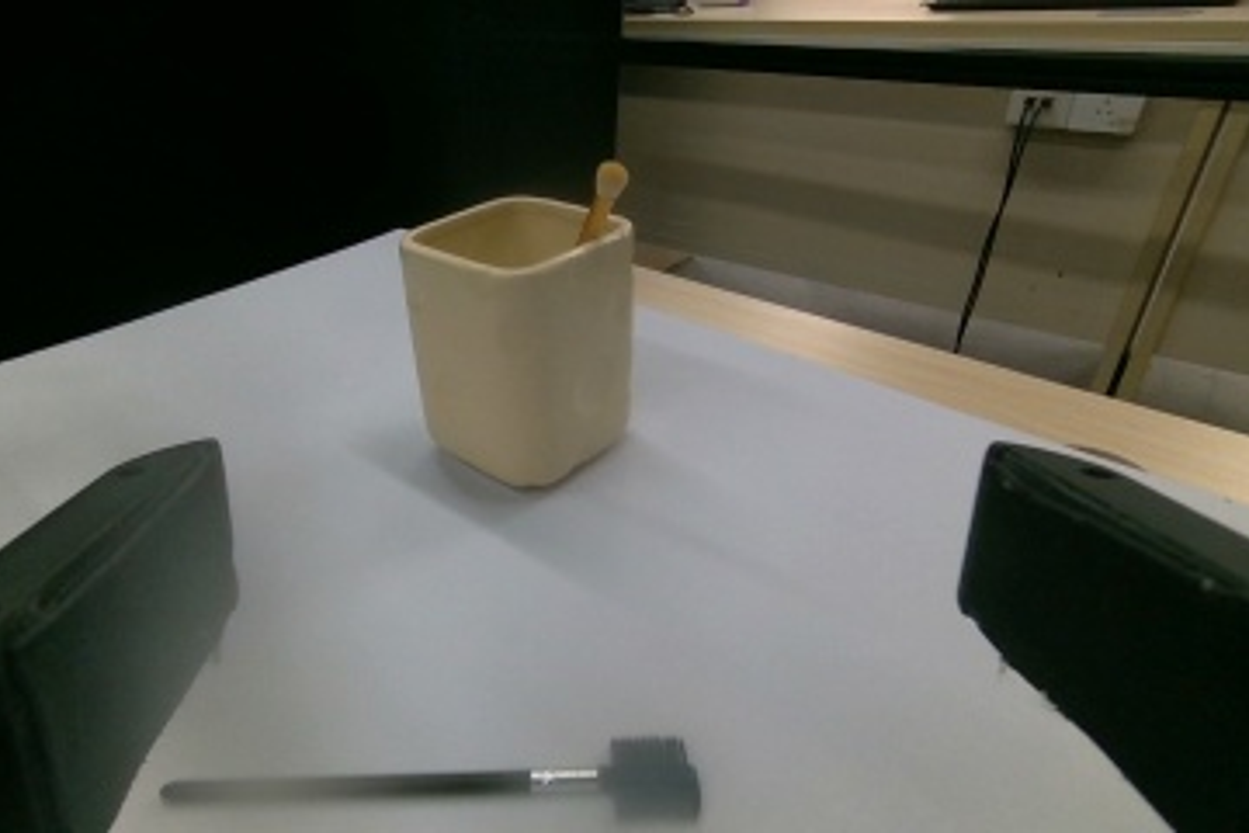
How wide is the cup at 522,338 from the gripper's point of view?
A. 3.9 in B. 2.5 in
A
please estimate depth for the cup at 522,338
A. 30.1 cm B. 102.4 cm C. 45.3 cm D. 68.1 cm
A
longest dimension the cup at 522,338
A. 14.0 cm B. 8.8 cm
A
